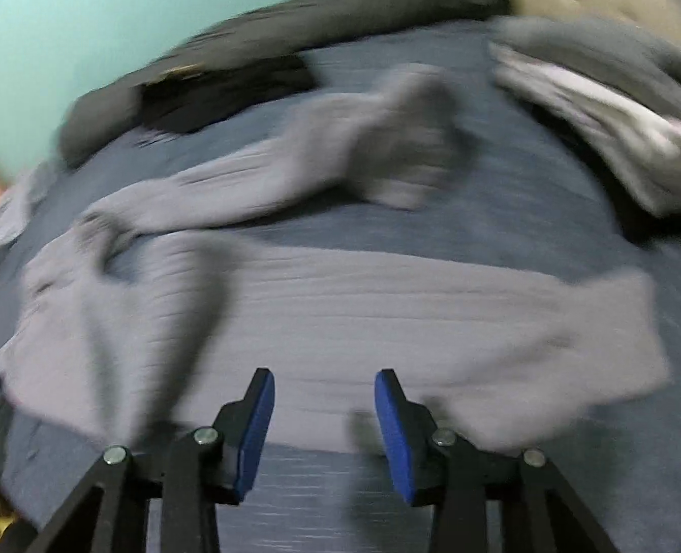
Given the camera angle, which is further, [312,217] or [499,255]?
[312,217]

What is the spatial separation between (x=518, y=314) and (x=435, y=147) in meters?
0.162

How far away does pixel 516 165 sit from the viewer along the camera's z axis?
10.29 inches

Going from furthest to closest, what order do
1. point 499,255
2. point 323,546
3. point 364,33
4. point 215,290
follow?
1. point 364,33
2. point 215,290
3. point 499,255
4. point 323,546

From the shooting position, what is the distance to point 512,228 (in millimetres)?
222

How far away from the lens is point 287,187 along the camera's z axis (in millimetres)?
285

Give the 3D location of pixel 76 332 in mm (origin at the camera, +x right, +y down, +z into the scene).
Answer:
(-337, 65, 288)

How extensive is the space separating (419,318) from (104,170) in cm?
95.7

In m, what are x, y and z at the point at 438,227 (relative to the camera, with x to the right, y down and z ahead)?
(0.081, -0.041, 0.249)

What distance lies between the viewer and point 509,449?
12.8cm

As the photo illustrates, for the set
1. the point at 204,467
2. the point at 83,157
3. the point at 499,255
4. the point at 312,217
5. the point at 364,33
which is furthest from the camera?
the point at 83,157

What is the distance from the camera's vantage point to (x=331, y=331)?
215 millimetres

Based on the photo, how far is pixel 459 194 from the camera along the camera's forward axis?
0.864 ft

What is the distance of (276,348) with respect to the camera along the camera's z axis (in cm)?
21.9

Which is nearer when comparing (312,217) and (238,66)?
(312,217)

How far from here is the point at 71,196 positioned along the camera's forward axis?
707mm

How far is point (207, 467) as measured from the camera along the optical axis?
0.208ft

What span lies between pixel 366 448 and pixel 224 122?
637 millimetres

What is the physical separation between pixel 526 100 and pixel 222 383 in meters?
0.473

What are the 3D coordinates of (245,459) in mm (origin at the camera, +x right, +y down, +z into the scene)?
(-25, 48, 69)

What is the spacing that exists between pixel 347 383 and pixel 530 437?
0.116 m

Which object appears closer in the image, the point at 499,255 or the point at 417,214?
the point at 499,255

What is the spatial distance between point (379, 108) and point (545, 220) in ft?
0.535
